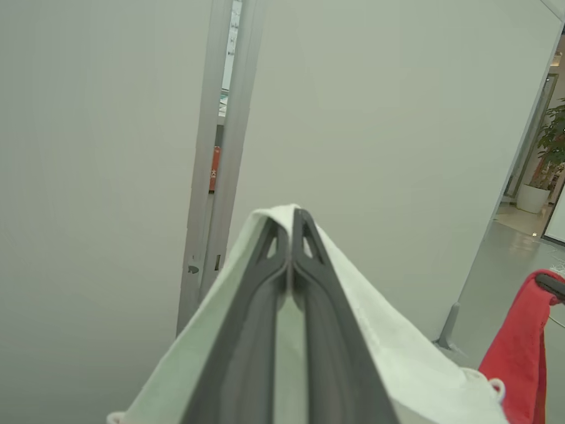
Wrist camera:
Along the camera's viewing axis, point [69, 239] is 46.3cm out.
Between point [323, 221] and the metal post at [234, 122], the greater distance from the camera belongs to point [323, 221].
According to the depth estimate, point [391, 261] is 87.3cm from the camera.
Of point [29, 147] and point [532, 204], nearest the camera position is point [29, 147].
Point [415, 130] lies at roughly 73.1cm from the camera.
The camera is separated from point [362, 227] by 76.9cm.
